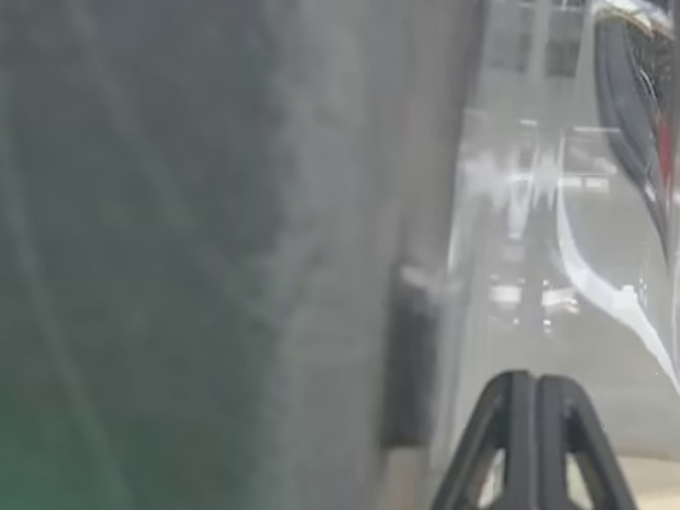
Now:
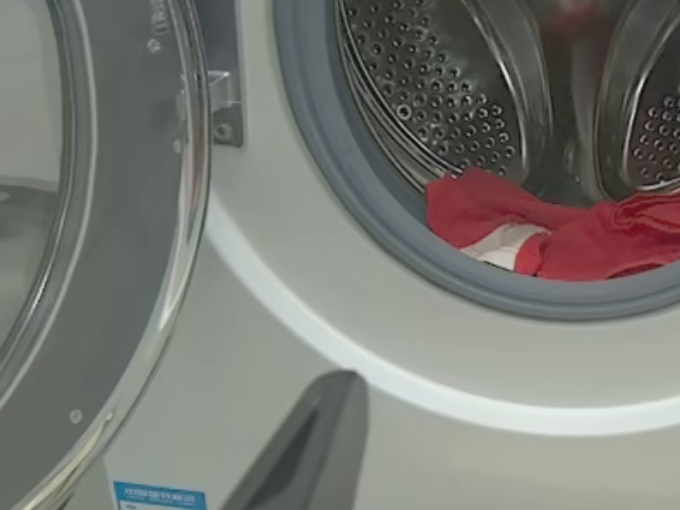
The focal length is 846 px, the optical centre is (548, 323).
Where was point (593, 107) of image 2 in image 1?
out of view
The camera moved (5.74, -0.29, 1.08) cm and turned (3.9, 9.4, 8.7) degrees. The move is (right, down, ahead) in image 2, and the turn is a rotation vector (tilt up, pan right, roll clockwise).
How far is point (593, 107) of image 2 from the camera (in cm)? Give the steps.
Same point in image 1: out of view, so can't triangulate
Estimated depth ≈ 79.0 cm
